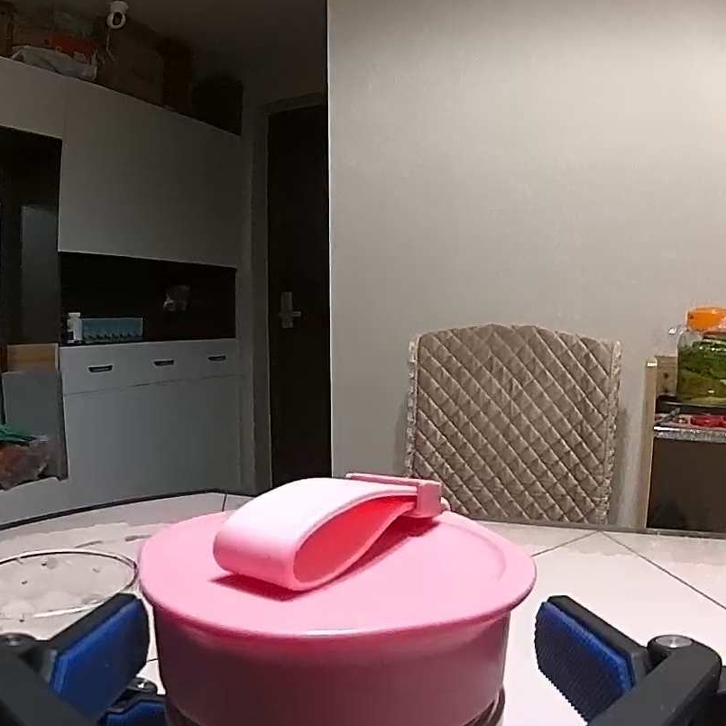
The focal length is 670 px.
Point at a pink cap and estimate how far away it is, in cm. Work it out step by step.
Location: (328, 617)
Endpoints: (154, 620), (508, 612)
Size in the image = √((508 - 154)² + (620 - 612)²) = 354 px
Physical size ≈ 6.2 cm
Depth = focal length × physical size / size in the image = 670 × 6.2 / 354 = 11.7 cm
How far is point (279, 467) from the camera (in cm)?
336.4
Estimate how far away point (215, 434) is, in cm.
302.6
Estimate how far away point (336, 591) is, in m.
0.118
